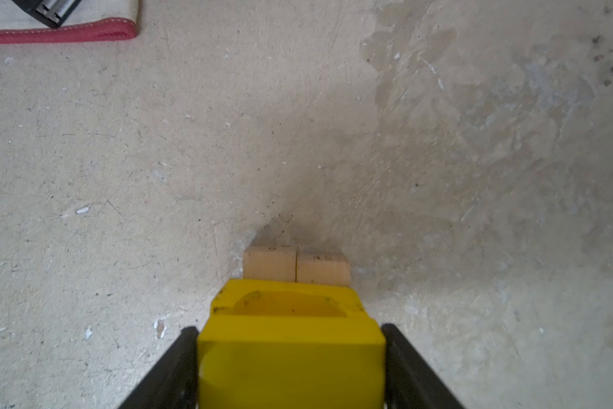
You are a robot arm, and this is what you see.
- How far off is the yellow block from the fingertips in each gripper direction?
- 0.2 centimeters to the right / 1.0 centimeters up / 0.7 centimeters back
